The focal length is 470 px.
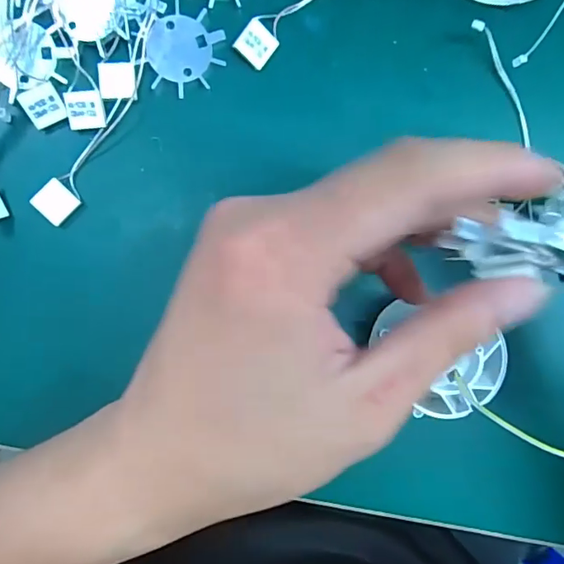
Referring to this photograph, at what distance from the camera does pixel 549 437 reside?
9.86 inches

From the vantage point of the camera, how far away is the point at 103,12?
20.3cm

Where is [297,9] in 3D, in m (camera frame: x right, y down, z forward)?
(0.007, -0.125, 0.214)

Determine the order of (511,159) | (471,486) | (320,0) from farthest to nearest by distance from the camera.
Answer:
(471,486) → (320,0) → (511,159)

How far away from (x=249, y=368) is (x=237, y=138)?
13.7 centimetres

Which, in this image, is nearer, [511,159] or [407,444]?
[511,159]

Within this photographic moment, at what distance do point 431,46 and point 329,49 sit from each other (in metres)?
0.049

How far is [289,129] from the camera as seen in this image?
0.734 feet

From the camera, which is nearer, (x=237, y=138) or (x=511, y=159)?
(x=511, y=159)

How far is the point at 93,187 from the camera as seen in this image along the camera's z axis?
0.699 feet

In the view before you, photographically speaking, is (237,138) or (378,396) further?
(237,138)

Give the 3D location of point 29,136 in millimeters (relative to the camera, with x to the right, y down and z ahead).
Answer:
(-113, -65, 209)

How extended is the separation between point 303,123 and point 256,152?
1.04 inches

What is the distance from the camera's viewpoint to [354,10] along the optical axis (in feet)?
0.721

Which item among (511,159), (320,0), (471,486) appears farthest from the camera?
(471,486)

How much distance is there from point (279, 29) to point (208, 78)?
1.58 inches

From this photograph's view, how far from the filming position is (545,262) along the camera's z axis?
0.130 meters

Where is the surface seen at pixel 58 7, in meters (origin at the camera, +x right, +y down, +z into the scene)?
(-0.095, -0.117, 0.198)

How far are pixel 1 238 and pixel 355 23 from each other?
0.191 metres

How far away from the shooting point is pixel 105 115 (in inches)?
8.15

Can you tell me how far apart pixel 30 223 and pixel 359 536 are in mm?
304

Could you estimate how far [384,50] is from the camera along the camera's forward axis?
0.222 metres

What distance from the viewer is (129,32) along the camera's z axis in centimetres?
20.5
